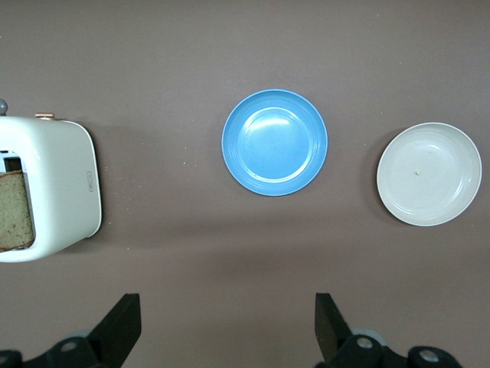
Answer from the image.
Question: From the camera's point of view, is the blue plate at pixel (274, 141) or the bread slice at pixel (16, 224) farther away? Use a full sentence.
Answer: Depth comparison of the bread slice at pixel (16, 224) and the blue plate at pixel (274, 141): the farther is the blue plate.

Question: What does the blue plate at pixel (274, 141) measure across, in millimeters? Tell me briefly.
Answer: The blue plate at pixel (274, 141) is roughly 197 mm across.

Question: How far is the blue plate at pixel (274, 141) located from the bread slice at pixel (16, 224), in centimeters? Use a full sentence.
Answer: The distance separating the blue plate at pixel (274, 141) and the bread slice at pixel (16, 224) is roughly 44 cm.

